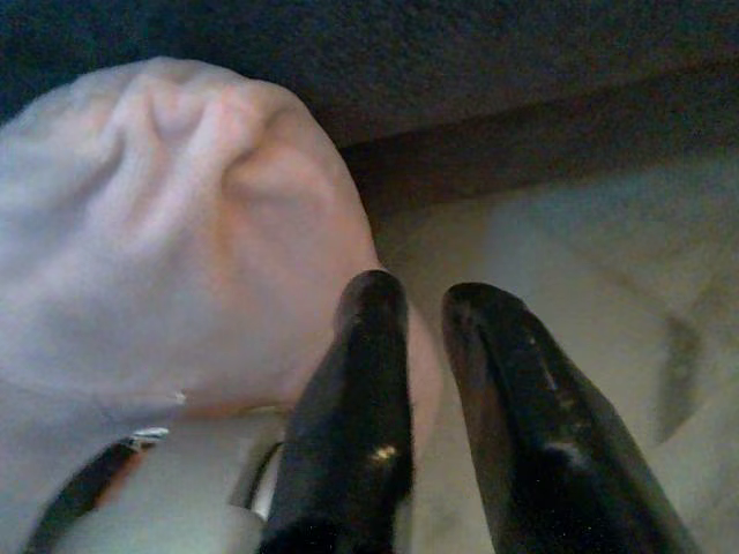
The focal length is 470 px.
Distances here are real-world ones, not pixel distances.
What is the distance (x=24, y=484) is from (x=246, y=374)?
0.087 meters

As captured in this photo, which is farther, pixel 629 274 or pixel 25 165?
pixel 629 274

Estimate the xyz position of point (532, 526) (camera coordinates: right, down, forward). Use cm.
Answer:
(2.2, 3.3, 6.0)

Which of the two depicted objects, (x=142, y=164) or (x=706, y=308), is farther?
(x=706, y=308)

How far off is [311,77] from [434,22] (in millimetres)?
46

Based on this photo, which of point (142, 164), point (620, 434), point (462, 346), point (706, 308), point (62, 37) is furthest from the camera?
point (706, 308)

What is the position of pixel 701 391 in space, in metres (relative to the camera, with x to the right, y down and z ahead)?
(0.271, 0.094, 0.372)

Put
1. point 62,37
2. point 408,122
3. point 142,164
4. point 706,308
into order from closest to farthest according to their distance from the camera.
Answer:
point 142,164
point 62,37
point 408,122
point 706,308

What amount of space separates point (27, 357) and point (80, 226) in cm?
4.5

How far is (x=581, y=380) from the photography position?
0.065 m

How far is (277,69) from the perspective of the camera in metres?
0.157

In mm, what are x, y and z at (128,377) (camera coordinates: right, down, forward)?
(-74, 32, 143)

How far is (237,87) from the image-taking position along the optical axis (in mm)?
114

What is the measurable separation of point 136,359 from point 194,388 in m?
0.022

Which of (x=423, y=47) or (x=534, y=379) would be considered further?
(x=423, y=47)

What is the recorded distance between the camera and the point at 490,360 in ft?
0.227

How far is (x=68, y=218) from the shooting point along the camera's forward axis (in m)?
0.113

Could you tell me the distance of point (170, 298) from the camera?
128 mm

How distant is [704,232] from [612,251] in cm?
8.2

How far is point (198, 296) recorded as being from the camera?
131 mm

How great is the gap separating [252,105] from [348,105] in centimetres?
7.5

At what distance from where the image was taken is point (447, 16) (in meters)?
0.144

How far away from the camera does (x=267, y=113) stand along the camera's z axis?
0.119 meters
